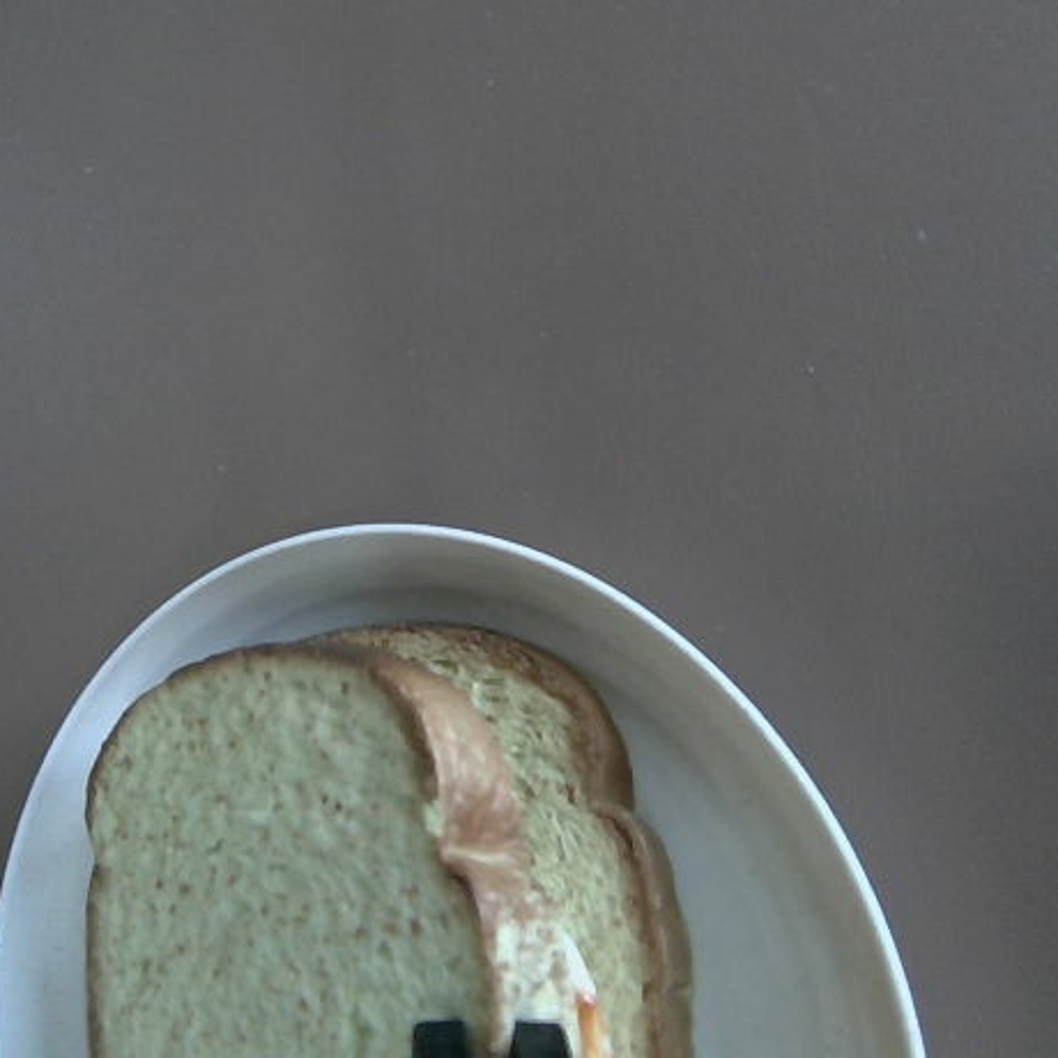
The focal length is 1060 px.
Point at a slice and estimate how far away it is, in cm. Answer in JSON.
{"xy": [601, 863], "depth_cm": 19.7}
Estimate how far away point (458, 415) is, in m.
0.245
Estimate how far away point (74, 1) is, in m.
0.329
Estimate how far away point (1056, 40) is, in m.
0.195
